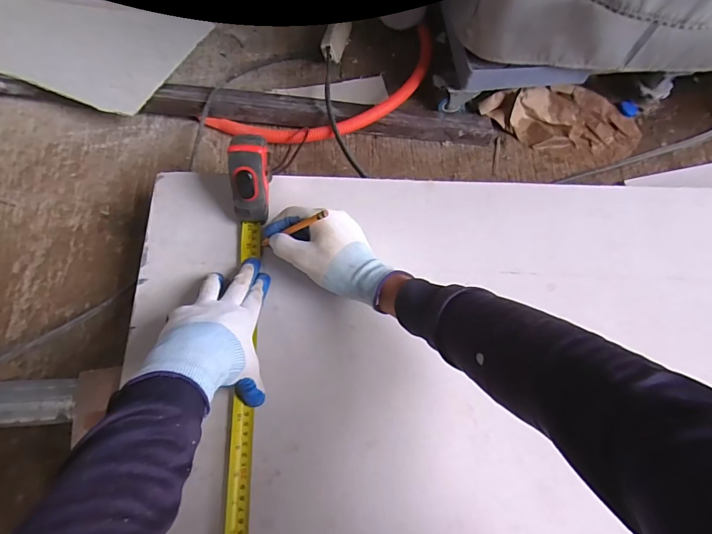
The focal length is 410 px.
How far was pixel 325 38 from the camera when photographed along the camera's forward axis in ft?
2.312

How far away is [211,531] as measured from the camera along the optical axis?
398 millimetres

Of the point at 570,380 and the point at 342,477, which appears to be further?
the point at 342,477

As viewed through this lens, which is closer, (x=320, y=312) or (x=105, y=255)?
(x=320, y=312)

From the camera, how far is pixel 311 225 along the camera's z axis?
452mm

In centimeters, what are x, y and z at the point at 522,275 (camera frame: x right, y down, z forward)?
(21.5, 1.1, 52.3)

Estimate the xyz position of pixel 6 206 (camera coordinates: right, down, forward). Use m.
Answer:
(-0.521, -0.091, 0.606)

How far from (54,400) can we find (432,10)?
2.750 ft

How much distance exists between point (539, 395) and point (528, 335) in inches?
1.70

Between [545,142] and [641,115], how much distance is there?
20.5 centimetres

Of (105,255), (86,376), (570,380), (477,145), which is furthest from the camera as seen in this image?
(477,145)

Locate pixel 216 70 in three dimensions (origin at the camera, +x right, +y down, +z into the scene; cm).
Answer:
(-25.3, -35.5, 73.6)

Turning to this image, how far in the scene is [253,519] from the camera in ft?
1.327

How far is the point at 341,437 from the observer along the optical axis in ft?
1.439

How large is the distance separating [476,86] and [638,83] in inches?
12.77

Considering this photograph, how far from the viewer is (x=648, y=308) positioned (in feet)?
1.733

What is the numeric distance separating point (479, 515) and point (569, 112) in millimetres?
665

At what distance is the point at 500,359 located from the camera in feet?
1.024

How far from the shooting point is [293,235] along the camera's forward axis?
475mm

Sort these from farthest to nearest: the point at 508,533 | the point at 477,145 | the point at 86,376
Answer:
the point at 477,145 → the point at 86,376 → the point at 508,533

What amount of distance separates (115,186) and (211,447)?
441mm

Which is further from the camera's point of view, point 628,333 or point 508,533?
point 628,333

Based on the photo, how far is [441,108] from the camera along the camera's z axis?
708 millimetres
